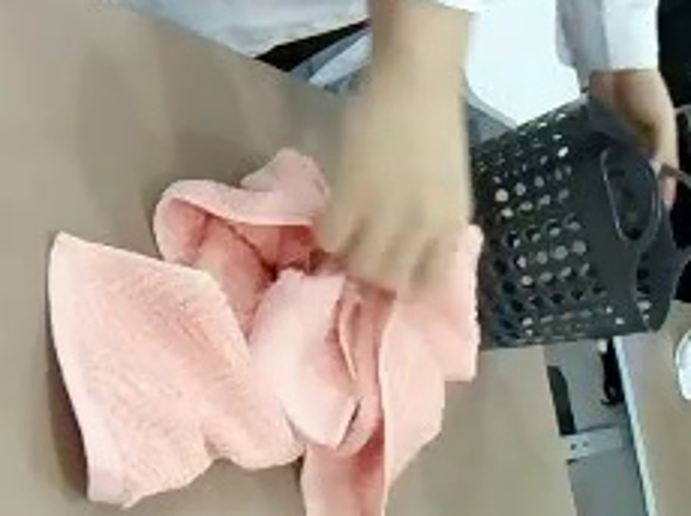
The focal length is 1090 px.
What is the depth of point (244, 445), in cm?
67.3
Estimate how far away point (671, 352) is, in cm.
241.5
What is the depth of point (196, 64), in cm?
75.6
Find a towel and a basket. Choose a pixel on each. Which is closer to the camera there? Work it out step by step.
Towel: at (235, 349), depth ≈ 67.1 cm
Basket: at (584, 262), depth ≈ 94.1 cm
Compare the depths: 67.1 < 94.1
Answer: towel
